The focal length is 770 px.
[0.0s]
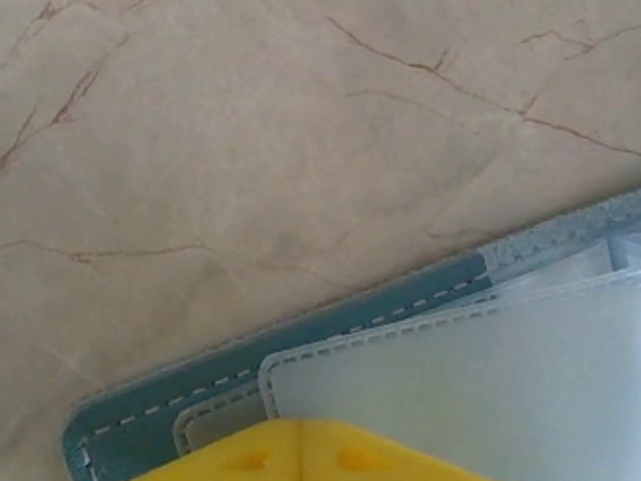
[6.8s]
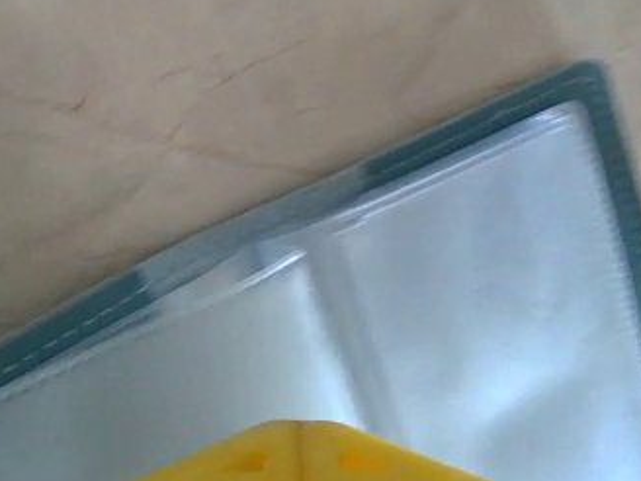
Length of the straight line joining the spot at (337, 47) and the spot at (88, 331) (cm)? ~6.2 centimeters.
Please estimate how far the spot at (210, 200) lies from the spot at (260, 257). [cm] ~1.3 centimeters.
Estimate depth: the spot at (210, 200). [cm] ~12.3 centimeters.
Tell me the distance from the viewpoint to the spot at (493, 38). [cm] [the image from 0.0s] ~10.4 centimeters.
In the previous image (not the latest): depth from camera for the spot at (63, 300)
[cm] ~9.1 centimeters.
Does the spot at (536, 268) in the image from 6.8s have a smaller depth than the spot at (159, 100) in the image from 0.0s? No.
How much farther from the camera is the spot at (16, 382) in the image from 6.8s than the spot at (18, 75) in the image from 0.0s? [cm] 2.6 centimeters.
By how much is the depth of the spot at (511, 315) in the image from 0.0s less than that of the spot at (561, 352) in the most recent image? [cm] 4.5 centimeters.
